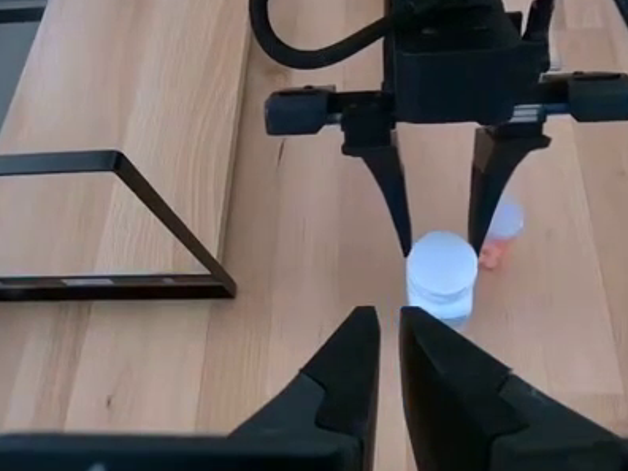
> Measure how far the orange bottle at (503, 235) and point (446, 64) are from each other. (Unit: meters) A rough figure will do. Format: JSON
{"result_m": 0.15}
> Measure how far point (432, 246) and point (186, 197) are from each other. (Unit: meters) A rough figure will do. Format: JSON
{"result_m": 0.19}
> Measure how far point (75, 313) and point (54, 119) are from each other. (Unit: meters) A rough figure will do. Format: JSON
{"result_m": 0.16}
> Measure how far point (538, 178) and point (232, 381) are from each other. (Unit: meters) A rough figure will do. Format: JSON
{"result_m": 0.28}
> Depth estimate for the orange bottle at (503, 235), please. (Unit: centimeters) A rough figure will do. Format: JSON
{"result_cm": 31}
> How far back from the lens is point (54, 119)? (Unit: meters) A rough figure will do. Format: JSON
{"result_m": 0.43}
